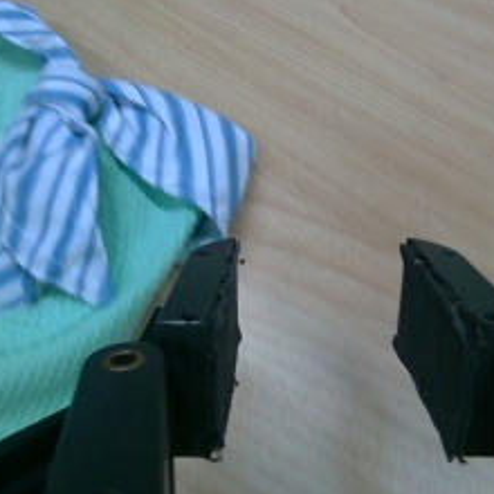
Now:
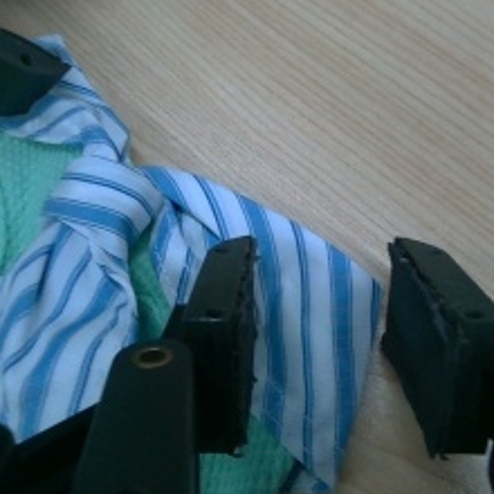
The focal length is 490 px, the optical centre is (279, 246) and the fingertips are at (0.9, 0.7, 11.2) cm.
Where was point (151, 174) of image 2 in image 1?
[102, 81]
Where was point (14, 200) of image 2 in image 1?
out of view
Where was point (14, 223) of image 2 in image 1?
out of view
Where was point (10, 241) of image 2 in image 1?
out of view
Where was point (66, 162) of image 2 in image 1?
[38, 73]
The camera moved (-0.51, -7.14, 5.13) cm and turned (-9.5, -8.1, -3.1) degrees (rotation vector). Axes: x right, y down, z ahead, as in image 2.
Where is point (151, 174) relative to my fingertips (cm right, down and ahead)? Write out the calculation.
Match in image 1: (102, 81)
Lens distortion: small
Without the rotation = (102, 81) rotated by (9.5, 8.1, 3.1) degrees = (179, -15)
Parallax in y = -15 - 174 = -189 px
Pixels from centre = -15 - 246 = -261 px
Depth = (focal length · move down - pixels from centre · move ahead) / parallax = (490 · (-7.14) - (-261) · 5.13) / (-189) = (-3498.6 - (-1338.93)) / (-189) = -2159.67 / (-189) = 11.4 cm
Right of the camera = (x - centre x) · depth / focal length = (151 - 279) · 11.4 / 490 = -3.0 cm
Down from the camera = (y - centre y) · depth / focal length = (174 - 246) · 11.4 / 490 = -1.7 cm
Offset = (right, down, depth) - fingertips = (-3.0, -1.7, 11.4) - (0.9, 0.7, 11.2) = (-3.9, -2.4, 0.2) cm
Would closing now pinch that exact spot? no
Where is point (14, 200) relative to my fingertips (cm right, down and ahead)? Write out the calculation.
Match in image 1: out of view, so can't triangulate
Depth by eye ≈ 12.4 cm
Right of the camera = (x - centre x) · depth / focal length = (14 - 279) · 12.4 / 490 = -6.7 cm
Down from the camera = (y - centre y) · depth / focal length = (200 - 246) · 12.4 / 490 = -1.2 cm
Offset = (right, down, depth) - fingertips = (-6.7, -1.2, 12.4) - (0.9, 0.7, 11.2) = (-7.6, -1.9, 1.2) cm
Would closing now pinch that exact spot? no
